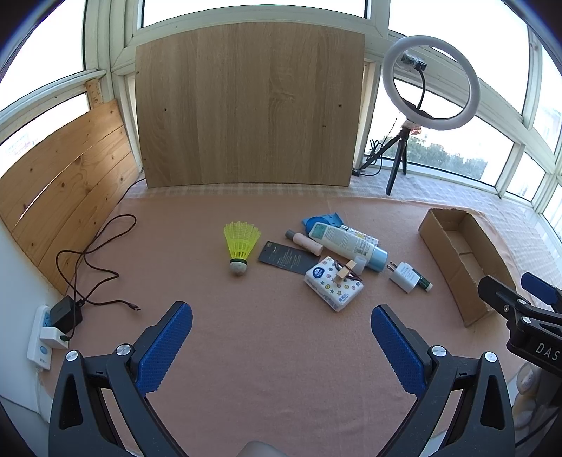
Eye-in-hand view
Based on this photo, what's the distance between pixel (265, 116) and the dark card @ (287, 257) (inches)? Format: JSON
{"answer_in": 12.6}
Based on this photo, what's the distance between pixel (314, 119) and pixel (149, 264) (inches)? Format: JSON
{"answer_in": 18.3}
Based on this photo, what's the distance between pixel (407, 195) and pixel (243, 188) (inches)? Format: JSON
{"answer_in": 18.1}
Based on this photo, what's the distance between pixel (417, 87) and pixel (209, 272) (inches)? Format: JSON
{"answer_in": 29.0}
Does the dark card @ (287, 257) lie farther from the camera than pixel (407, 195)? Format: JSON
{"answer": false}
